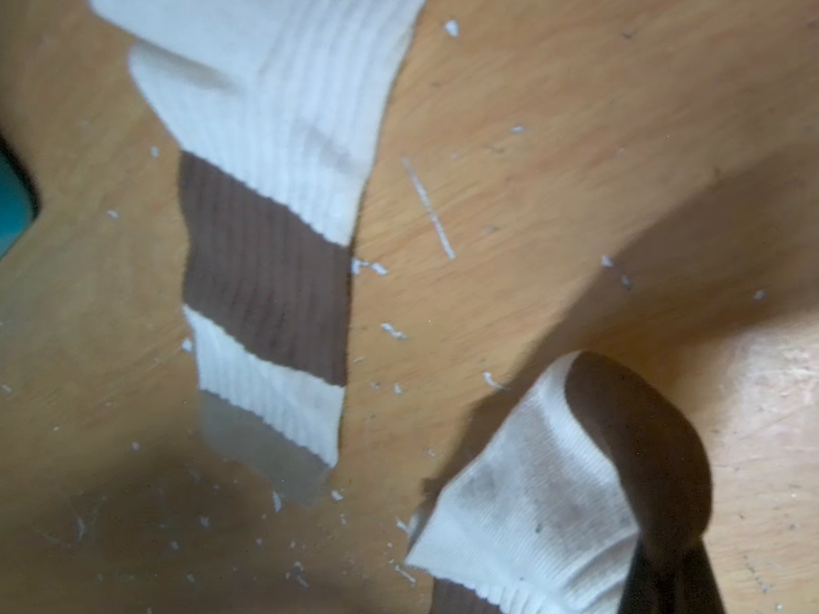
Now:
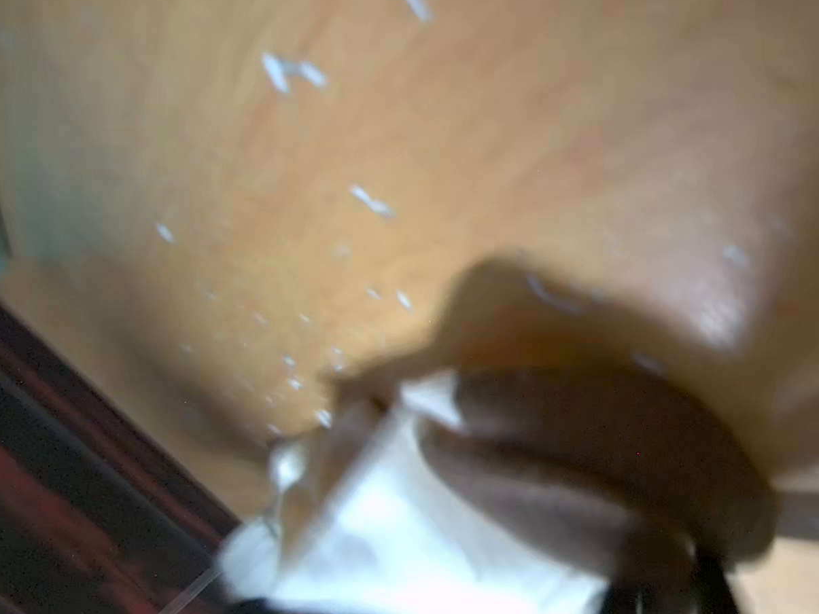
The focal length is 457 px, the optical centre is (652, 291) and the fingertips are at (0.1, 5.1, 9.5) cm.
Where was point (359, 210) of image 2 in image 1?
[383, 337]
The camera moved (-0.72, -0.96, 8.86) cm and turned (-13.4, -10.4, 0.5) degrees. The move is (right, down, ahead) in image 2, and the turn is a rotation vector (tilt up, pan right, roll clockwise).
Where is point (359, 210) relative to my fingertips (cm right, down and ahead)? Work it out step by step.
In image 1: (383, 337)
Lens distortion: small
Corrected for the turn = (383, 337) rotated by (13.4, 10.4, -0.5) degrees = (484, 232)
Parallax in x = 484 - 359 = 125 px
Pixels from centre = 484 - 652 = -168 px
Depth = (focal length * move right - pixels from centre * move ahead) / parallax = (457 * (-0.72) - (-168) * 8.86) / 125 = (-329.04 - (-1488.48)) / 125 = 1159.44 / 125 = 9.3 cm
Right of the camera ~ -6.0 cm
Down from the camera ~ -1.5 cm
Offset = (right, down, depth) - fingertips = (-6.0, -1.5, 9.3) - (0.1, 5.1, 9.5) = (-6.1, -6.6, -0.2) cm
Is that point where the fingertips would close? no
